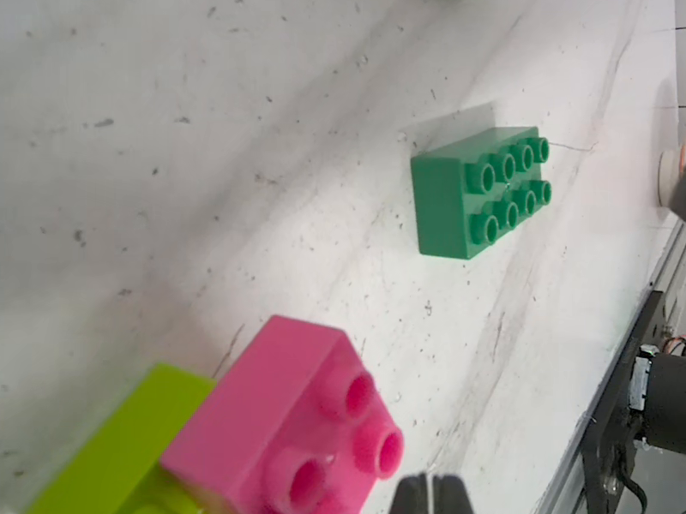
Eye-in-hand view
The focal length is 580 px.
From this vantage point, how far off is the surface at (159, 480) (cm)? No need to be exact. Just the number.
11

From this vantage point, how far off is the surface at (101, 285) (cm)? No need to be exact. Just the number.
11

From this vantage point, how far off is the surface at (34, 203) (cm)? No need to be exact. Just the number.
10

